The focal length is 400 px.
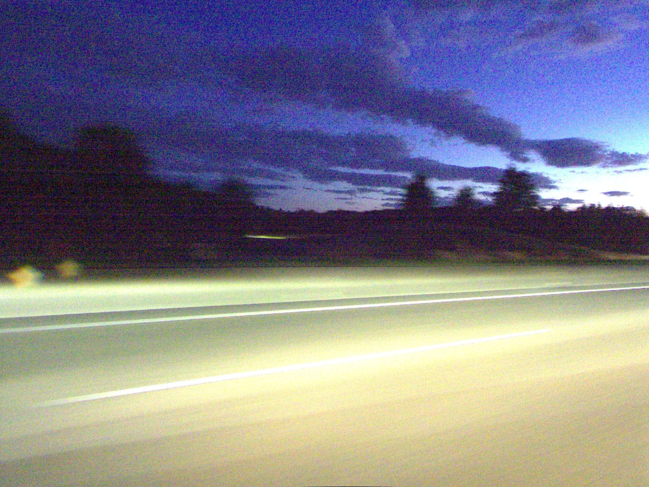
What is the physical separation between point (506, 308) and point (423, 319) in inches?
113

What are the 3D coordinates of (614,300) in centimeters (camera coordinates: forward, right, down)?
(1085, 828, 157)

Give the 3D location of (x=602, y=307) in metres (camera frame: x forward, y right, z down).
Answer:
(9.52, 6.93, 1.54)

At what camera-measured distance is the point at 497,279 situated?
44.3 ft

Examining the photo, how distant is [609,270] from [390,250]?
831 inches

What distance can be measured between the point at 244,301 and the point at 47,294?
12.1ft

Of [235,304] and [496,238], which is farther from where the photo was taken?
[496,238]

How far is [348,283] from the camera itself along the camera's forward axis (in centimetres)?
1079

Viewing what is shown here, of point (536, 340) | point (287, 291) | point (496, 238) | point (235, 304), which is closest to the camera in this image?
point (536, 340)

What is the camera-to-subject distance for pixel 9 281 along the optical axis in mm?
7604

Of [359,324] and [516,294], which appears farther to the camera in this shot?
[516,294]

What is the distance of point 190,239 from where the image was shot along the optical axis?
135 ft

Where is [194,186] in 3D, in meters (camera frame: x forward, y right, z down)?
(48.00, -15.08, -6.43)

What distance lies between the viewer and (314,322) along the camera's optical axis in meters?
7.35

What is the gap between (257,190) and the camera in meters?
54.4

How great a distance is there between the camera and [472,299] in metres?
10.7

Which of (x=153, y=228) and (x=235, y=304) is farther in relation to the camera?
(x=153, y=228)

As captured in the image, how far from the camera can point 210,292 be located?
29.9ft

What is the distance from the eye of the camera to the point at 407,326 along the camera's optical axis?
23.3 feet

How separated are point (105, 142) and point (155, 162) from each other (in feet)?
21.8

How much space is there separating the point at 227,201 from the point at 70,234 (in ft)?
77.1

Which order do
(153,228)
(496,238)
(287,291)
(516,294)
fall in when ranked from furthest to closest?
(496,238), (153,228), (516,294), (287,291)

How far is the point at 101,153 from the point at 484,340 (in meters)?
42.6
